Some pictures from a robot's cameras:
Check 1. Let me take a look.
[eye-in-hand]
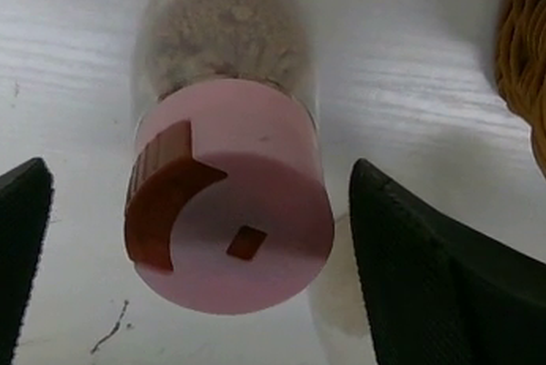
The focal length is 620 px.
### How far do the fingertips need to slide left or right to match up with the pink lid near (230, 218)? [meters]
0.008m to the right, roughly.

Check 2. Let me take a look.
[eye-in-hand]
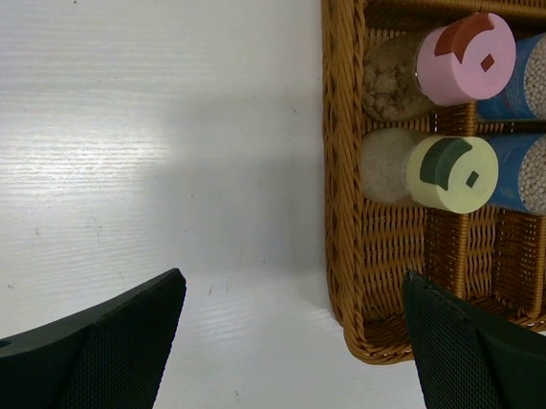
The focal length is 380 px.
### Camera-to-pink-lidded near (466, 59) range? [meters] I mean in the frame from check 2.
About 0.209m.

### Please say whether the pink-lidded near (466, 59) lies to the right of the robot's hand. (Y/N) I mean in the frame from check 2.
Y

